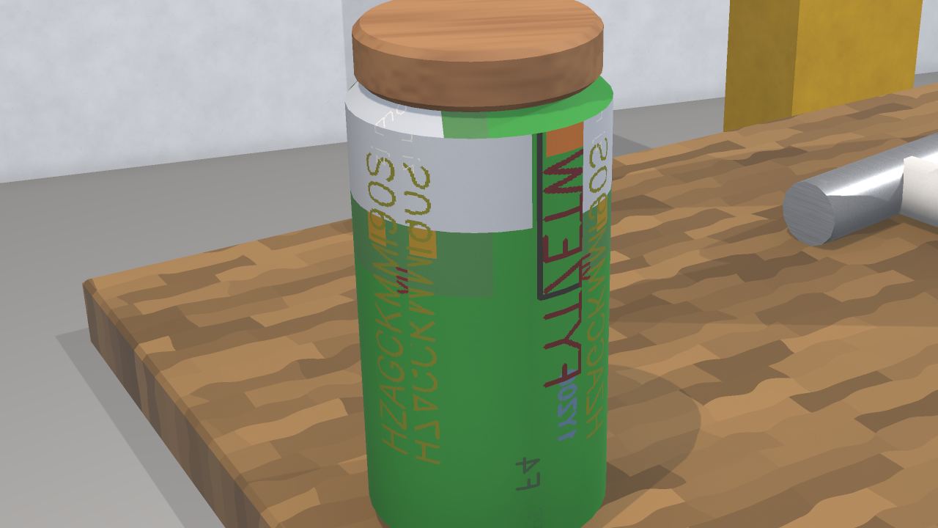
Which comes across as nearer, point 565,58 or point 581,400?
point 565,58

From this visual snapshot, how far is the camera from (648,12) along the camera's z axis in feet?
10.055

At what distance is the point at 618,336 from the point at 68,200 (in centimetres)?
235.5

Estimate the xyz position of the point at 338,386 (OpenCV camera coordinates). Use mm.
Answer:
(-44, 41, 490)

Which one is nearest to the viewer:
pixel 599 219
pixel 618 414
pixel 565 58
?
pixel 565 58

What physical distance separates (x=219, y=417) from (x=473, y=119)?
17.5 cm

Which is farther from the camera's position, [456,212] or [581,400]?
[581,400]

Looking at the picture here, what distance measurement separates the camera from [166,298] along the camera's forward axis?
55.6cm

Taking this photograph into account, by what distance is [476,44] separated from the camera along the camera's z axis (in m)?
0.343

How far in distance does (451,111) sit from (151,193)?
2481mm

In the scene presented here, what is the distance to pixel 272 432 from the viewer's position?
46.4 cm

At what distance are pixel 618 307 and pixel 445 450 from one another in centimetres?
17.4

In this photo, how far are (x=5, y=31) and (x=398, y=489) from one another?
2513mm

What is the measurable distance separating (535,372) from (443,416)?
0.027 metres

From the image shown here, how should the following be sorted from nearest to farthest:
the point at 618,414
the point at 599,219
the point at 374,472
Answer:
1. the point at 599,219
2. the point at 374,472
3. the point at 618,414

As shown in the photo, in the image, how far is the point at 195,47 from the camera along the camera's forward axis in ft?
9.253

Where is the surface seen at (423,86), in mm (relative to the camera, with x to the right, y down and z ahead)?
(-11, -42, 343)

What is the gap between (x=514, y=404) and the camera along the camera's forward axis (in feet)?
1.224

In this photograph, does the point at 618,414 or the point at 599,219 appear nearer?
the point at 599,219

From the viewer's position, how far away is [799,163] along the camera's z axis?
26.43 inches

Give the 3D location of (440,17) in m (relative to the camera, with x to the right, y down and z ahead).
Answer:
(-0.007, -0.062, 0.366)

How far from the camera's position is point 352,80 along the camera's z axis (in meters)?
2.938

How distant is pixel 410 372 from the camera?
37.5 cm
